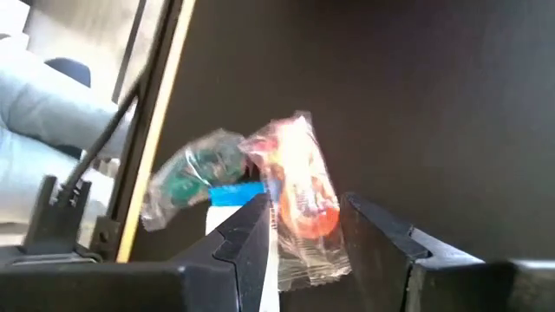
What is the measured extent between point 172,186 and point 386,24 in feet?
0.418

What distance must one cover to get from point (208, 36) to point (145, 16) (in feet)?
6.301

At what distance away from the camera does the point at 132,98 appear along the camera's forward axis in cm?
19.7

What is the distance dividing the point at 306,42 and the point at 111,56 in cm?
208.9

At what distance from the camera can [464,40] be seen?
0.111 metres

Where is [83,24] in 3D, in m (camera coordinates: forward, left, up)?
(2.084, 1.492, 0.990)

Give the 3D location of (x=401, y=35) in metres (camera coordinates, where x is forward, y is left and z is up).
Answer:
(0.123, -0.052, 0.053)

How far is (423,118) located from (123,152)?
18.4 cm

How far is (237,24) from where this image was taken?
170mm

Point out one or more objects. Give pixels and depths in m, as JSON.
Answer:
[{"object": "blue-and-white mini bar", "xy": [236, 195], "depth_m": 0.128}, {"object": "greenish packet", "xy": [192, 173], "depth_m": 0.138}]

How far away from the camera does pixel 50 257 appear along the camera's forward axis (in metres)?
0.145

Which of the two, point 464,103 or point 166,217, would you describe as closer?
point 464,103

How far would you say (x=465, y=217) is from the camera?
9.8cm

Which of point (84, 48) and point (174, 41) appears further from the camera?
point (84, 48)

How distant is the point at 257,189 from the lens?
4.97 inches

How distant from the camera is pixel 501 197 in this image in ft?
0.311

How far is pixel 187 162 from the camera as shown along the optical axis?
0.451 feet

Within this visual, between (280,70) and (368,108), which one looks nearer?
(368,108)
